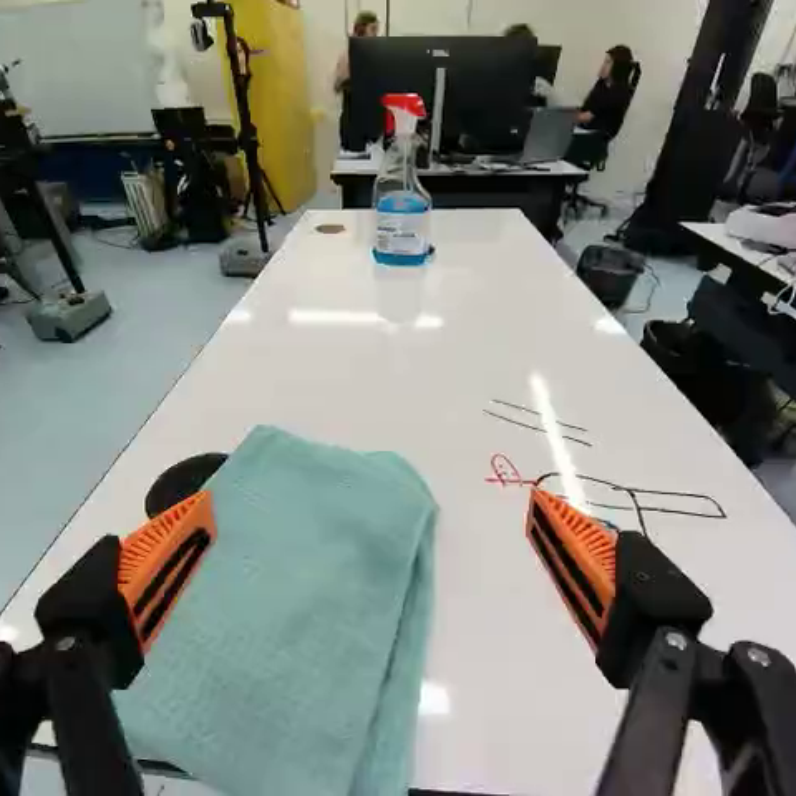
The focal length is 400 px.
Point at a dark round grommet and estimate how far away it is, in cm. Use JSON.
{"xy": [179, 483], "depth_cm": 32.8}
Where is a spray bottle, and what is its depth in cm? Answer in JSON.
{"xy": [400, 209], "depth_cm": 70.8}
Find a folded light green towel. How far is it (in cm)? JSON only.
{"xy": [300, 614], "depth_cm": 24.4}
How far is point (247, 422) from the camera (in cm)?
41.7
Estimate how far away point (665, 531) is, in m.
0.312
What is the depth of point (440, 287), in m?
0.694
